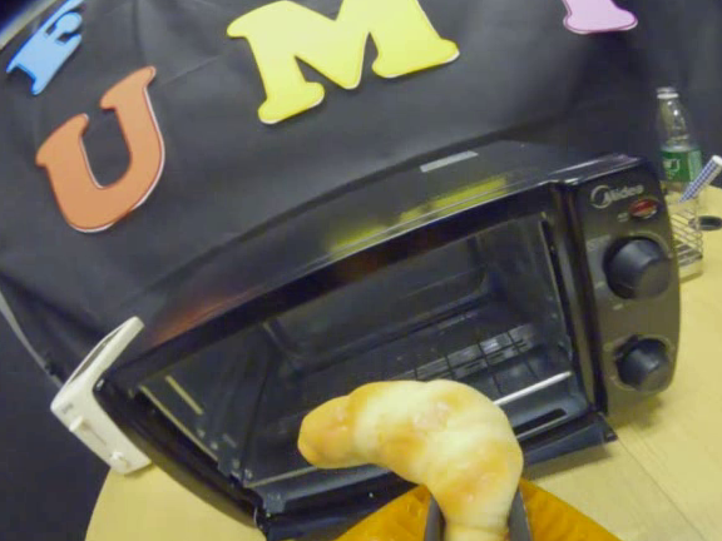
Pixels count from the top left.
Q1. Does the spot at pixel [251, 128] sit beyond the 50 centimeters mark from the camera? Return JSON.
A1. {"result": true}

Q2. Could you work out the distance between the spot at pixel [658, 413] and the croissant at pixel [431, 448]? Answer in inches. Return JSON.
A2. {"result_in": 8.6}

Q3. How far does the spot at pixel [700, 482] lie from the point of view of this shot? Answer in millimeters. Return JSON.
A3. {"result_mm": 146}

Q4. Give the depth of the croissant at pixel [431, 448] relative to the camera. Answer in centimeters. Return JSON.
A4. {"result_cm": 11.9}

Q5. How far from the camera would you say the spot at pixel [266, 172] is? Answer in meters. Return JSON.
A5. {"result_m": 0.647}

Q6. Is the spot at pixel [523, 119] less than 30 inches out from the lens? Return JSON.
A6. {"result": true}

